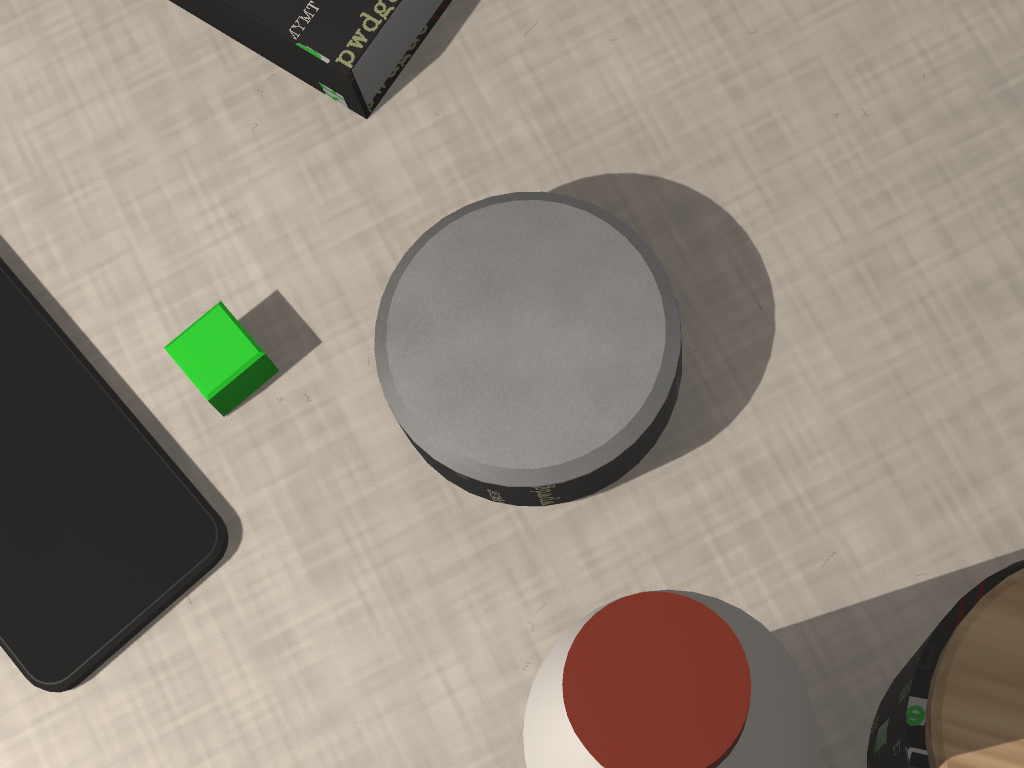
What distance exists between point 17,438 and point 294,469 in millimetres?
82

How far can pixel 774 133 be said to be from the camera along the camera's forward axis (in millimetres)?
576

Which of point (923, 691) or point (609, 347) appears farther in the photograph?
point (609, 347)

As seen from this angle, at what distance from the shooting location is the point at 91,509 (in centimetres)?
55.8

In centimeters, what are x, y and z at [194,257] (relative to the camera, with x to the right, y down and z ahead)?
(-9.6, -3.8, 58.4)

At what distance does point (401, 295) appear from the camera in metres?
0.537

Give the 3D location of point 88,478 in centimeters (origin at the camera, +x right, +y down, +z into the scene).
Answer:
(-12.2, 2.7, 56.0)

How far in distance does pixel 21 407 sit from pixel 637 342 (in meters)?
0.184

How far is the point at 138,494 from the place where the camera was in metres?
0.558

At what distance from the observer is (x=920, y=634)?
53.4cm

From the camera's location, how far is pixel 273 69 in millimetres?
598

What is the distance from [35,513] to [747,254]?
8.66 inches

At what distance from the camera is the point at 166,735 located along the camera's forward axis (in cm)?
54.7

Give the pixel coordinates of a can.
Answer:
(530, 348)

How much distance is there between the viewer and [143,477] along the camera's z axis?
22.00 inches

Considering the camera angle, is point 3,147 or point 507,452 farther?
point 3,147

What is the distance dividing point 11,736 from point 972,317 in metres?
0.299

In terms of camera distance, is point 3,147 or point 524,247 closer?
point 524,247
